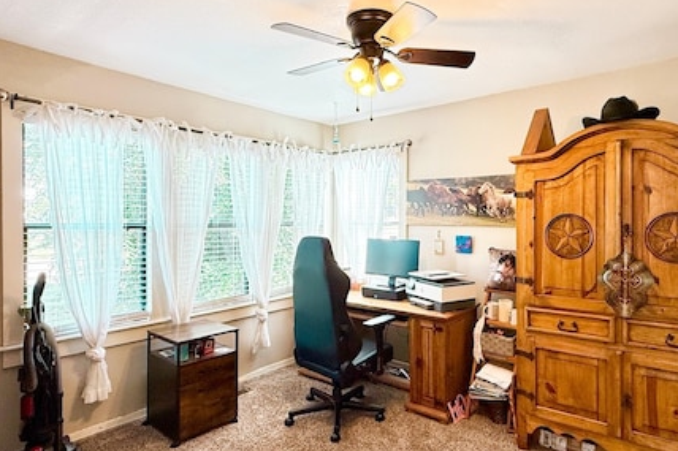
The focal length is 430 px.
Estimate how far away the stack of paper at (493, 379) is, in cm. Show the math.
Edges: (471, 381), (512, 381)
Physical size ≈ 28.3 cm
Size in the image = 512 - 471 = 41 px
Distance = focal length * physical size / size in the image = 430 * 28.3 / 41 = 296.8 cm
